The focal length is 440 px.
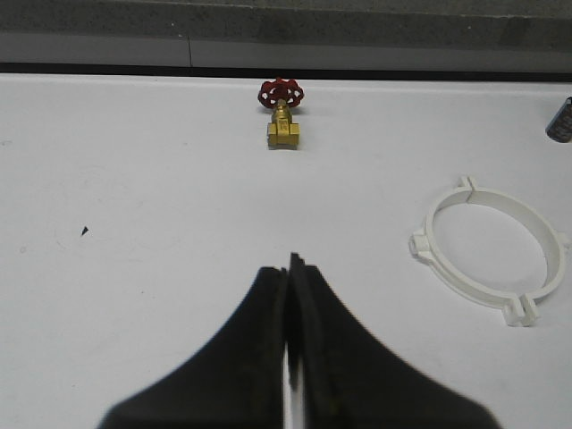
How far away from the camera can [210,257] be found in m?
0.392

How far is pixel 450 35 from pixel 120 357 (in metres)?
0.477

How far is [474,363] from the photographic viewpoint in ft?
1.138

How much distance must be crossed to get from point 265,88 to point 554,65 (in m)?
0.387

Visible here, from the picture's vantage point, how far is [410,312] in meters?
0.371

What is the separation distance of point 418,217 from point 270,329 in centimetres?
37.2

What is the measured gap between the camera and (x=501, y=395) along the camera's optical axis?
1.090ft

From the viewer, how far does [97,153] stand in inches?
18.14

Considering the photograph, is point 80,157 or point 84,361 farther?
point 80,157

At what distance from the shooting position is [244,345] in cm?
7.9

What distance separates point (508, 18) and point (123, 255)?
48.0cm

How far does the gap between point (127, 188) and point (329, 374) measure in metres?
0.403

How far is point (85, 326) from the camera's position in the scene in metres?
0.347

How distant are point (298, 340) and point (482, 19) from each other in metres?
0.510

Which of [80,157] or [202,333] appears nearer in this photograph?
[202,333]

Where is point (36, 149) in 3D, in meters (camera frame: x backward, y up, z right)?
(-0.458, 0.047, -0.260)

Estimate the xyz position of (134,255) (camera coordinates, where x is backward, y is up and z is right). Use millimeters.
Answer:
(-389, -53, -135)

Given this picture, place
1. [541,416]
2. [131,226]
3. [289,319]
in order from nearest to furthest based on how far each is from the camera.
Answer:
[289,319], [541,416], [131,226]

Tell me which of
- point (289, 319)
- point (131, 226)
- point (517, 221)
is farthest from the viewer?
point (517, 221)

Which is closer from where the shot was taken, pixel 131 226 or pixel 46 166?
pixel 131 226

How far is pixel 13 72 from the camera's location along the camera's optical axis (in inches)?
21.18

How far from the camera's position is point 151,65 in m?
0.549

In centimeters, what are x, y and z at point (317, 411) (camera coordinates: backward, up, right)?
(-6.3, -3.1, 0.4)
